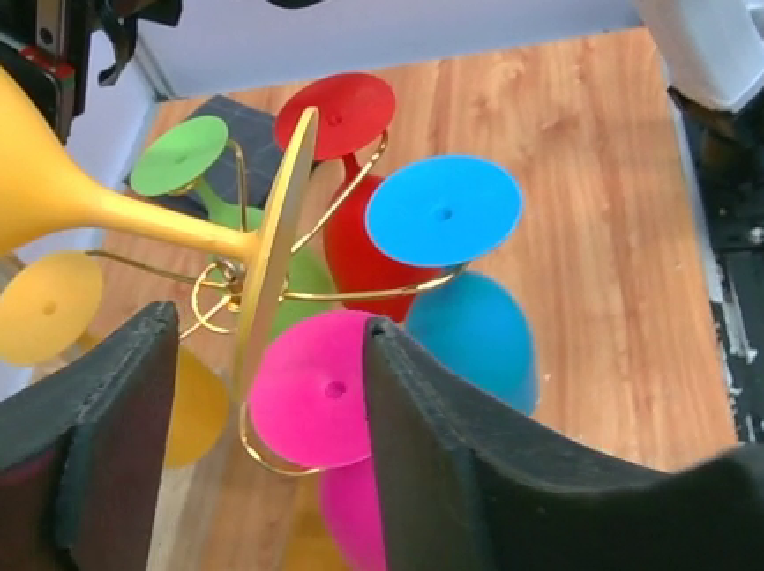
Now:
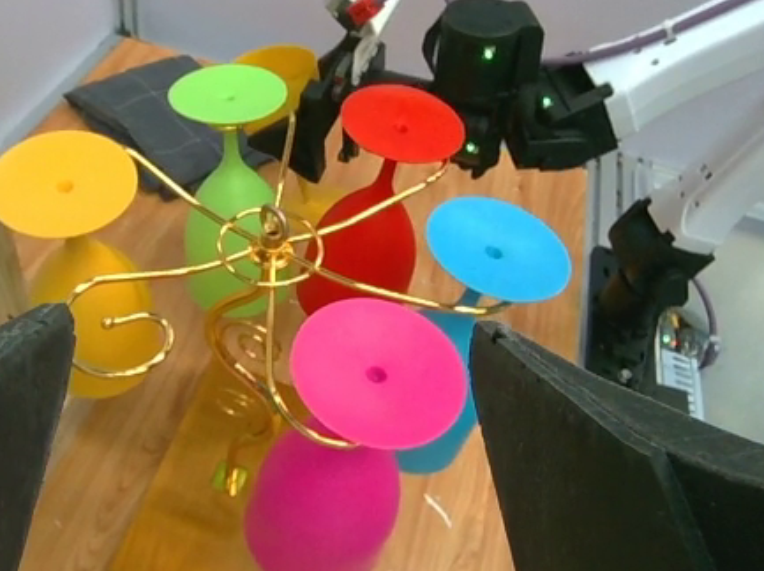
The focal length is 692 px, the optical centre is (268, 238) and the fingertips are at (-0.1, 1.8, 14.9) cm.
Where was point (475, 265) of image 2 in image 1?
[423, 238]
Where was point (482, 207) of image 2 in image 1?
[421, 170]
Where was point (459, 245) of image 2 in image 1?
[402, 224]
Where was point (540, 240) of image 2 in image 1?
[488, 184]
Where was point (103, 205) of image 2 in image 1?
[78, 317]
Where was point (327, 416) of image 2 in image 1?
[289, 451]
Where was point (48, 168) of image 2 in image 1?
[34, 296]
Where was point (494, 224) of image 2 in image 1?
[435, 185]
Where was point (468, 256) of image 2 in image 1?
[414, 232]
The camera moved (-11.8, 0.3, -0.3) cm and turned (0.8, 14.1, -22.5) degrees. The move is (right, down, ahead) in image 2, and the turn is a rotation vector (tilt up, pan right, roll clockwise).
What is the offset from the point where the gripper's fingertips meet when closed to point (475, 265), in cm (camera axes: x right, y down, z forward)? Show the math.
Same point in image 1: (423, 238)
Lens distortion: small
Corrected for the turn = (423, 238) rotated by (-0.8, -14.1, 22.5) degrees = (241, 273)
Parallax in x = 241 − 475 = -234 px
Pixels from centre = 241 − 268 = -27 px
Depth = (focal length × move right − pixels from centre × move ahead) / parallax = (692 × (-11.8) − (-27) × (-0.3)) / (-234) = (-8165.6 − 8.1) / (-234) = -8173.7 / (-234) = 34.9 cm
Right of the camera = (x − centre x) × depth / focal length = (475 − 268) × 34.9 / 692 = 10.4 cm
Down from the camera = (y − centre y) × depth / focal length = (265 − 238) × 34.9 / 692 = 1.4 cm
From the fingertips = (right, down, depth) − fingertips = (10.4, 1.4, 34.9) − (-0.1, 1.8, 14.9) = (10.5, -0.4, 20.0) cm
Between the fingers? no
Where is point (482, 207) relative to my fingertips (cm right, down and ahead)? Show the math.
Same point in image 1: (421, 170)
Lens distortion: small
Corrected for the turn = (421, 170) rotated by (-0.8, -14.1, 22.5) degrees = (264, 211)
Parallax in x = 264 − 482 = -218 px
Pixels from centre = 264 − 268 = -4 px
Depth = (focal length × move right − pixels from centre × move ahead) / parallax = (692 × (-11.8) − (-4) × (-0.3)) / (-218) = (-8165.6 − 1.2) / (-218) = -8166.8 / (-218) = 37.5 cm
Right of the camera = (x − centre x) × depth / focal length = (482 − 268) × 37.5 / 692 = 11.6 cm
Down from the camera = (y − centre y) × depth / focal length = (207 − 238) × 37.5 / 692 = -1.7 cm
From the fingertips = (right, down, depth) − fingertips = (11.6, -1.7, 37.5) − (-0.1, 1.8, 14.9) = (11.7, -3.5, 22.6) cm
Between the fingers? no
